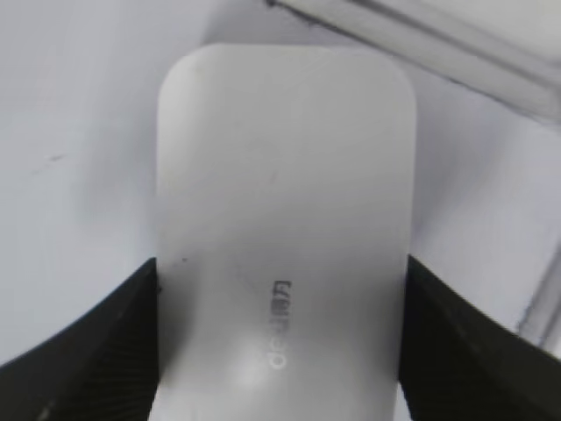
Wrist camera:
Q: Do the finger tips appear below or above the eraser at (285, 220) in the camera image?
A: below
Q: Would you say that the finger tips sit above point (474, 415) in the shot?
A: yes
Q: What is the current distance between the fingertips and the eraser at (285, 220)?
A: 1 in
